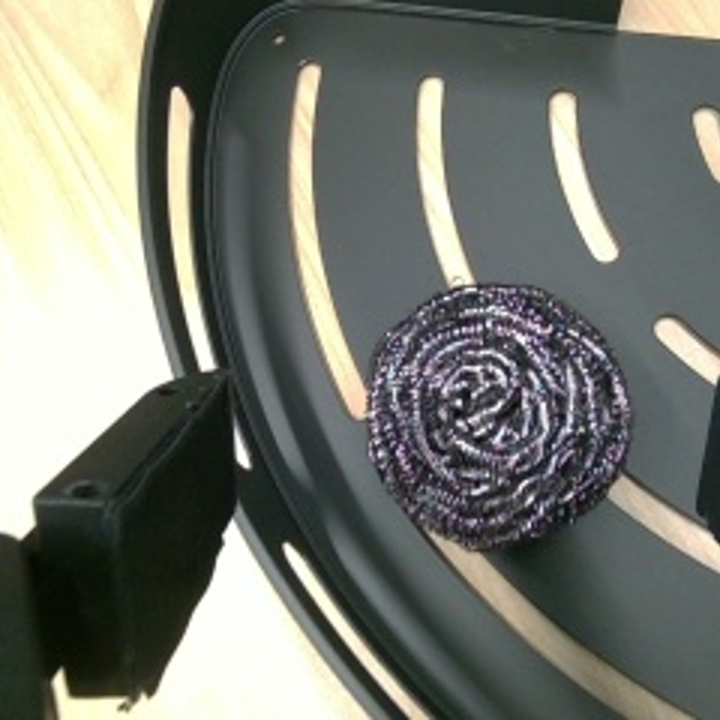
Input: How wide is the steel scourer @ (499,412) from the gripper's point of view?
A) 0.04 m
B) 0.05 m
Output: B
